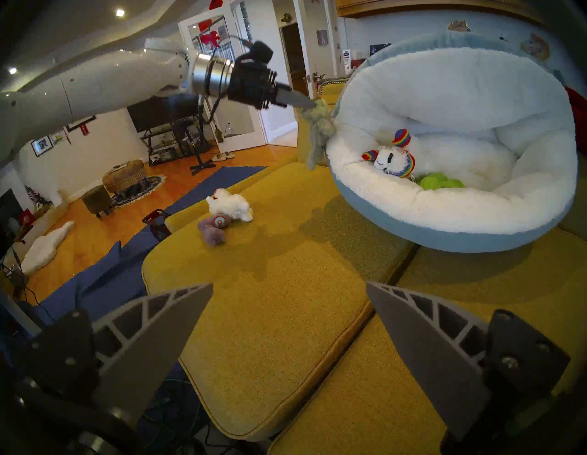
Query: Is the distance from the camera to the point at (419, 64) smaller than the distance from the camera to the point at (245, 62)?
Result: Yes.
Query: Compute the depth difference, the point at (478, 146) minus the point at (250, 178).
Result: -49.8 cm.
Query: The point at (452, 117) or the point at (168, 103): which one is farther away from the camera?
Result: The point at (168, 103).
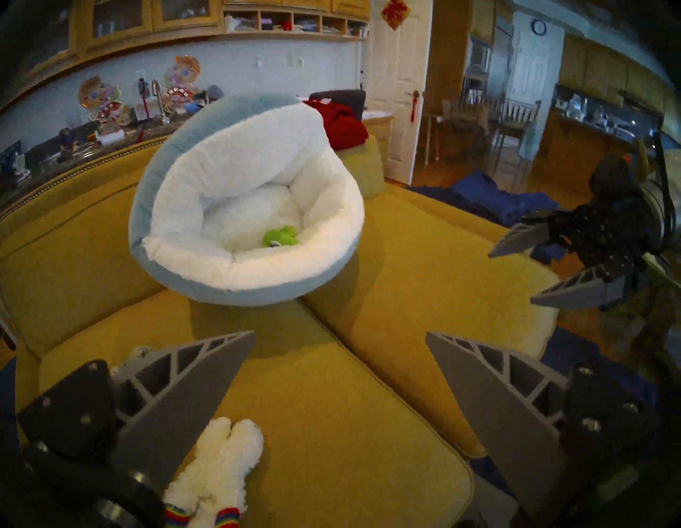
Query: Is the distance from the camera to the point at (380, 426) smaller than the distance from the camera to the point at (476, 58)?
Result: Yes.
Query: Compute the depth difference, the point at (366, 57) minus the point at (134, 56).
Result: 116.2 cm.
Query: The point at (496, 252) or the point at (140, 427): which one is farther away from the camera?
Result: The point at (496, 252).
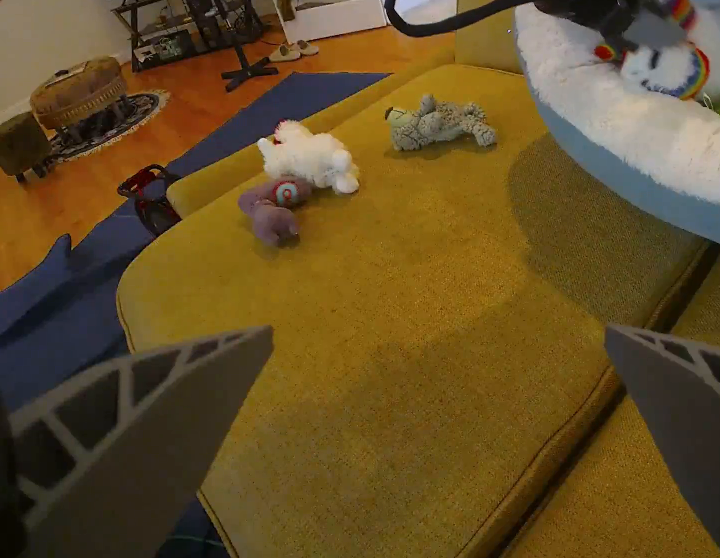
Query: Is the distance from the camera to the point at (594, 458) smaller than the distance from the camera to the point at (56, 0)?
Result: Yes.
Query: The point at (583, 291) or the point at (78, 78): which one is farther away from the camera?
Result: The point at (78, 78).
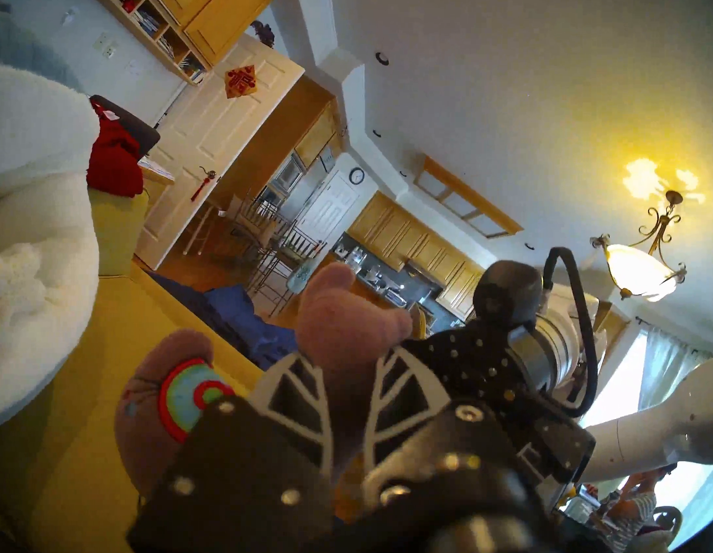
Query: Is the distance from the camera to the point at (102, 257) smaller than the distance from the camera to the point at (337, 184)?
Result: Yes.
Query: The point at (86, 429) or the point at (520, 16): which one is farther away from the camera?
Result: The point at (520, 16).
